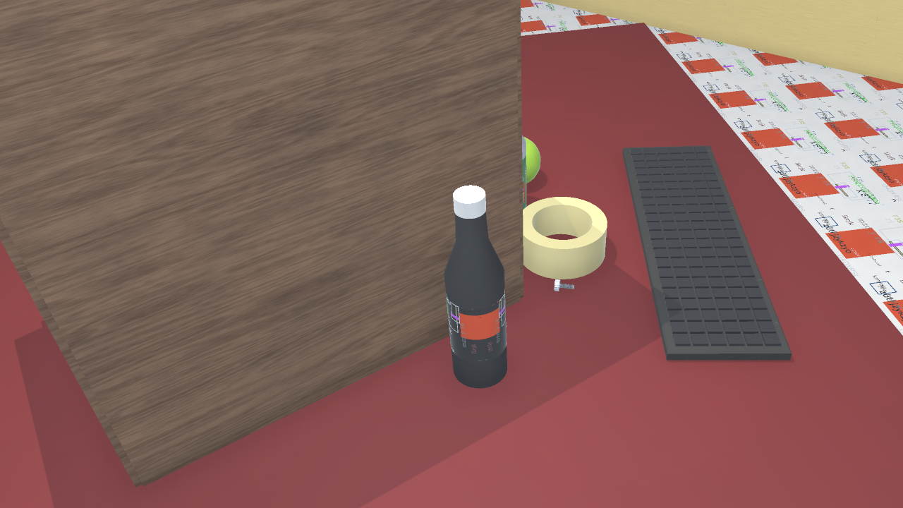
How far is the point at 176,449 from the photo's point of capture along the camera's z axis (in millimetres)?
745

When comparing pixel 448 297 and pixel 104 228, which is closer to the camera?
pixel 104 228

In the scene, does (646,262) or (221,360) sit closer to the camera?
(221,360)

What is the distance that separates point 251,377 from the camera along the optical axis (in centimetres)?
75.2

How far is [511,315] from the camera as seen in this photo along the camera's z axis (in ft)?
2.96

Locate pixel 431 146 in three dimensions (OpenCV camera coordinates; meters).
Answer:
(-0.019, -0.103, 0.728)

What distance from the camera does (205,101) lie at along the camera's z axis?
58.5 centimetres

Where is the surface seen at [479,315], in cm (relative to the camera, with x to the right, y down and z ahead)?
(2.8, 6.0, 75.1)

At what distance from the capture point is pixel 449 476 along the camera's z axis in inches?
28.84

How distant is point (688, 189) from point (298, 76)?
63.3cm

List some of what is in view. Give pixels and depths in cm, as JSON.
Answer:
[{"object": "bolt", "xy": [560, 285], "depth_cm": 92.7}, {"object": "bottle", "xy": [475, 295], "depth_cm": 73.6}]

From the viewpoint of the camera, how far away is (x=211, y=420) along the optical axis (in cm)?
75.2

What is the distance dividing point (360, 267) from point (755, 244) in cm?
53.1

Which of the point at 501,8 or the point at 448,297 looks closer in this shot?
the point at 501,8

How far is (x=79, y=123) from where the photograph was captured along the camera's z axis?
21.38 inches

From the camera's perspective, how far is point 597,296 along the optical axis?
0.92 m

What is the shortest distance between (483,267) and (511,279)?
0.17 meters

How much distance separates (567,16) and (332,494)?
3287 millimetres
